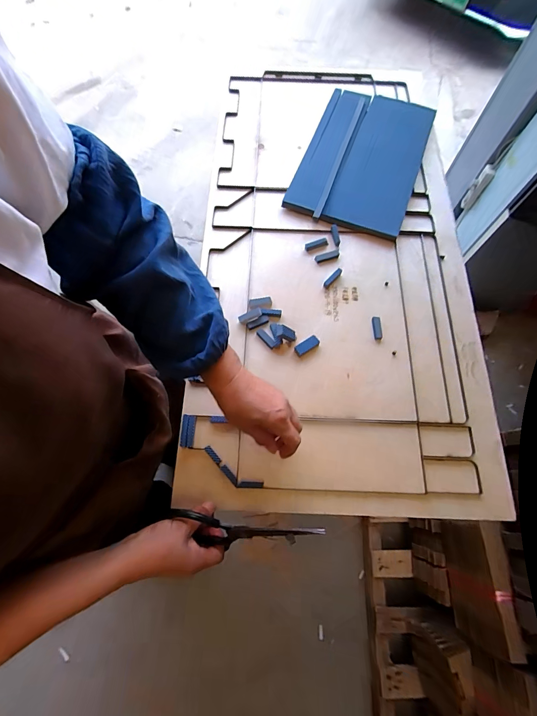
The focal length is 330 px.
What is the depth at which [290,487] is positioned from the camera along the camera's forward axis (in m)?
0.46

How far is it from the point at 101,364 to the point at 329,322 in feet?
1.23

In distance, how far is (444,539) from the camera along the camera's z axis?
0.88m

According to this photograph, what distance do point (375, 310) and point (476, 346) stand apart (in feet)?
0.55

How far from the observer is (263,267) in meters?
0.59

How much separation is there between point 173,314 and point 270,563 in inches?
43.28

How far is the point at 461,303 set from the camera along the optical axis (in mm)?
559

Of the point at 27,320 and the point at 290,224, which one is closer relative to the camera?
the point at 27,320

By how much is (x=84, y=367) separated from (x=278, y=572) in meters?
1.16

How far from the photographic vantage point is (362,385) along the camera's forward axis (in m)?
0.51

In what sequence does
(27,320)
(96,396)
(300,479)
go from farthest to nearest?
(300,479) > (96,396) > (27,320)

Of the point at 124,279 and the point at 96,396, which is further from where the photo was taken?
the point at 124,279

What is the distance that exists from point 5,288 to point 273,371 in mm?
377

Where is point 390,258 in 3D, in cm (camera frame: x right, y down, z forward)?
(22.0, -18.0, 58.6)

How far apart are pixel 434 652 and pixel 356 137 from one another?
1.30 meters

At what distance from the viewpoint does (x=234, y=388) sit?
383mm

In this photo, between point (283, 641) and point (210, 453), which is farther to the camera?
point (283, 641)

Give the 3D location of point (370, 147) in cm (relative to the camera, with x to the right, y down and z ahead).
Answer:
(22.6, -46.8, 72.2)

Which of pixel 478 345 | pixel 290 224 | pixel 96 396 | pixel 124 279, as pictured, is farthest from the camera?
pixel 290 224

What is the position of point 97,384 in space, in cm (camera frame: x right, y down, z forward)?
(-13.3, 2.1, 25.2)

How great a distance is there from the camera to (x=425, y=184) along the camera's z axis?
0.65 metres

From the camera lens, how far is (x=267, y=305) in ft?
1.79

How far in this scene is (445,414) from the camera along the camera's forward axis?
1.607ft
